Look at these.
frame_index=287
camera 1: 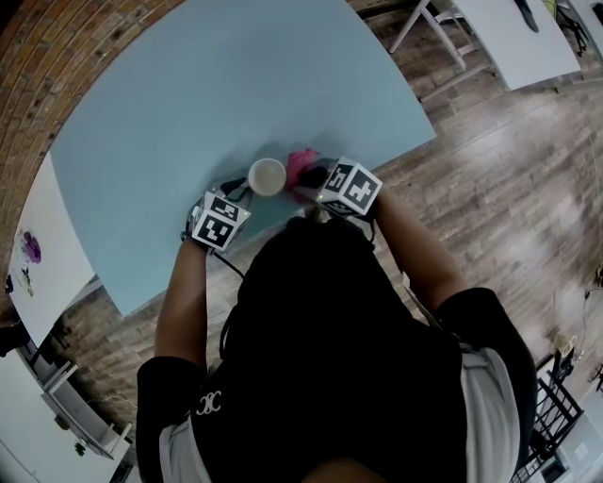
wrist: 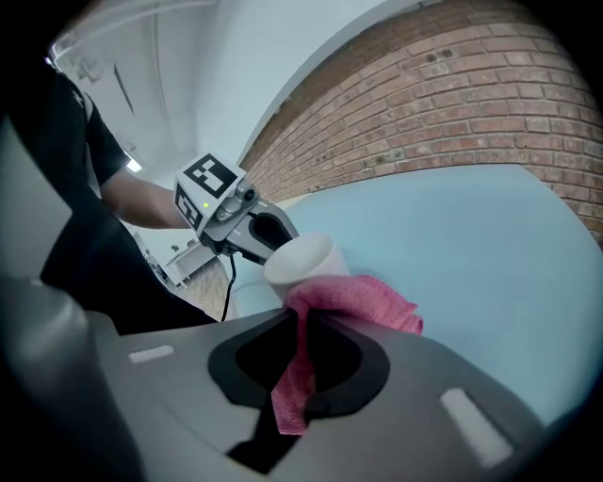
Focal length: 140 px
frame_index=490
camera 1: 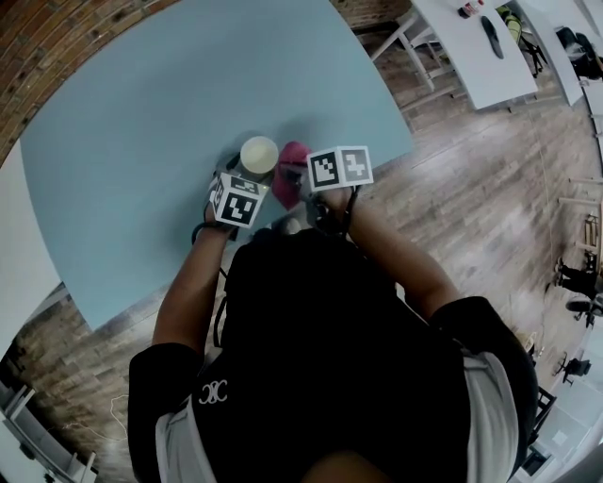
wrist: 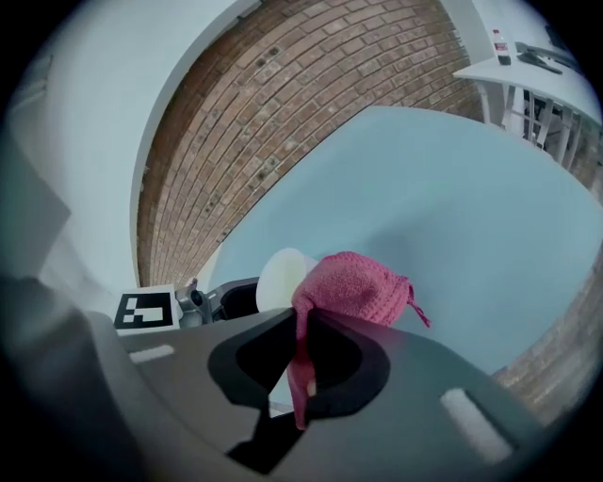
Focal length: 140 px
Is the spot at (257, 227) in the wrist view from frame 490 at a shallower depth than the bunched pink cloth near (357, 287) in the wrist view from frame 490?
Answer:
No.
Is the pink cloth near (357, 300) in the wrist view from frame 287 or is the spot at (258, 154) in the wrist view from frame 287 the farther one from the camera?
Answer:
The spot at (258, 154) in the wrist view from frame 287 is further away.
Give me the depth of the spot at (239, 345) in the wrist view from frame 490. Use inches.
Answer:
Depth: 2.0 inches.
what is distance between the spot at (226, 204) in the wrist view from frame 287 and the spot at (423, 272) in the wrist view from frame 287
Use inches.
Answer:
They're about 10.4 inches apart.
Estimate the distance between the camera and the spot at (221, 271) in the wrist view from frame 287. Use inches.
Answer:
Roughly 107.9 inches.
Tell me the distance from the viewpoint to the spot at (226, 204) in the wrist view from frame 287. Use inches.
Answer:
About 6.4 inches from the camera.
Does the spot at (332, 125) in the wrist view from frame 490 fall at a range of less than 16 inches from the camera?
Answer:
No.
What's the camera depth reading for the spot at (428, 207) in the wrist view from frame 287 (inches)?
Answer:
I'd say 9.9 inches.
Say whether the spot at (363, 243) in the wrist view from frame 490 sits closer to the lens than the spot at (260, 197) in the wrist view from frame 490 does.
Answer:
Yes.
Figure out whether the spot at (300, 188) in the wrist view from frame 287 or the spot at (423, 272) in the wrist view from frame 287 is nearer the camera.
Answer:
It's the spot at (423, 272) in the wrist view from frame 287.
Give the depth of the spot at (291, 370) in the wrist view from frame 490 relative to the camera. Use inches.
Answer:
Approximately 3.8 inches.
